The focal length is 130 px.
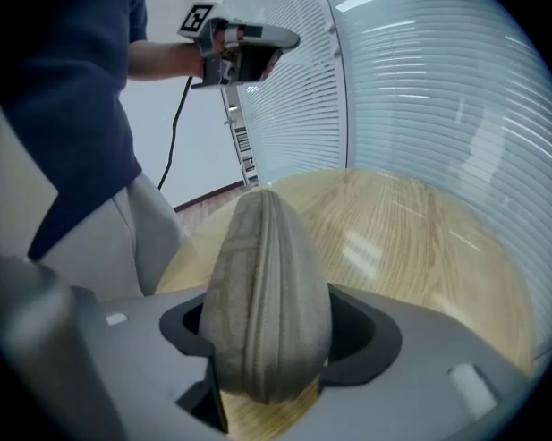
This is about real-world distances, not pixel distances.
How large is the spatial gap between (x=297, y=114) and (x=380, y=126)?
426 mm

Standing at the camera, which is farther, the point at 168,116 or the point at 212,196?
the point at 212,196

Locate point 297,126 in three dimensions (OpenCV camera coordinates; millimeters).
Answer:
(112, -488, 610)

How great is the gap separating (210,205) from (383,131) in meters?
2.23

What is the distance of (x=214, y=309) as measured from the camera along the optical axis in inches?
2.47

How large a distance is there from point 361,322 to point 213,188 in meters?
2.55

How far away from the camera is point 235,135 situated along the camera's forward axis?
1983mm

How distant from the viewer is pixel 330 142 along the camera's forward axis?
19.45 inches

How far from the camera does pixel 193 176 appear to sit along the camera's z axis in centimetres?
198.1

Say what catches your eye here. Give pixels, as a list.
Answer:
- case [267,287]

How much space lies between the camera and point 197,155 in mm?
1856

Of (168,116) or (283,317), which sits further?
(168,116)

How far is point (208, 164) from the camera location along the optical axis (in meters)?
2.01

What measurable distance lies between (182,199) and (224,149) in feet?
3.67

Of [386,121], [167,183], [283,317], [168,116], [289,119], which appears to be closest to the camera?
[283,317]

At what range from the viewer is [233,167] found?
223.3 centimetres

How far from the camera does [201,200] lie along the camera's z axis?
2.21 metres

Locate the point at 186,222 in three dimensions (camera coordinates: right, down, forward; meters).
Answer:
(-1.318, 0.031, 1.777)
